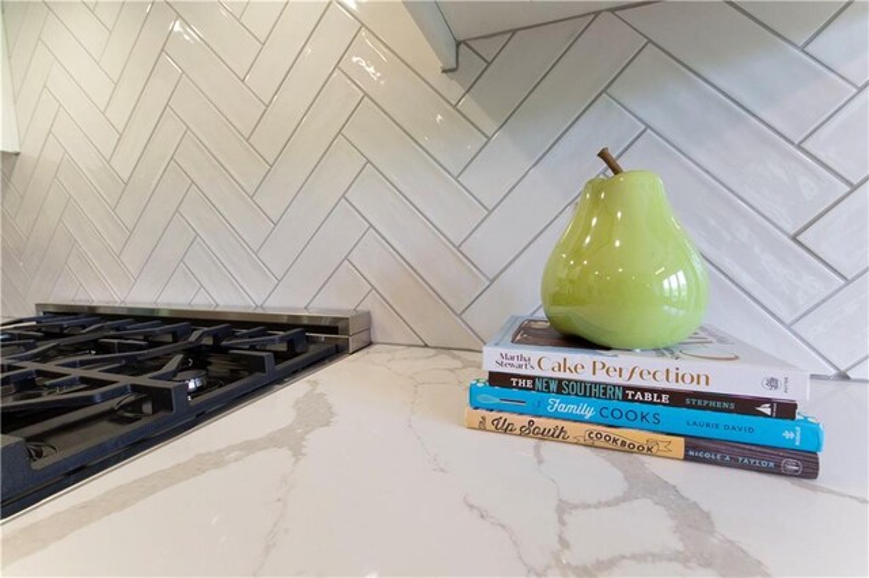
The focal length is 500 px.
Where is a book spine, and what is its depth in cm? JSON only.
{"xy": [649, 442], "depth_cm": 33.8}
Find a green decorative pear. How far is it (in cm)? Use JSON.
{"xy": [625, 267], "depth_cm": 36.5}
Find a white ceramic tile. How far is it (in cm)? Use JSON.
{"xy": [724, 141], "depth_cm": 49.7}
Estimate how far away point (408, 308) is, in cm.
64.5
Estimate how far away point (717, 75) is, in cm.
49.4
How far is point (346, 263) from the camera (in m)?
0.675
